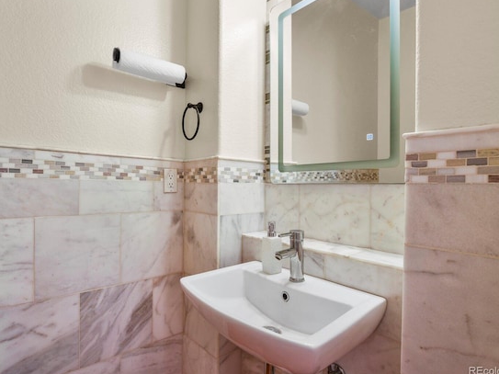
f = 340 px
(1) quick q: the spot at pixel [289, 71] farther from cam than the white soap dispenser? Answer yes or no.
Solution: yes
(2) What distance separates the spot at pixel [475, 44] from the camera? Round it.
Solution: 72 centimeters
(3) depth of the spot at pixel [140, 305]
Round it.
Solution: 133 centimeters
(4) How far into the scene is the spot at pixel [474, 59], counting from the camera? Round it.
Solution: 72 centimeters
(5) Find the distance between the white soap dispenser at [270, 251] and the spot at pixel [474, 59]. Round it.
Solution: 76 centimeters
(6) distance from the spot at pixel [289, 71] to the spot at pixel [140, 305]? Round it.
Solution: 111 centimeters
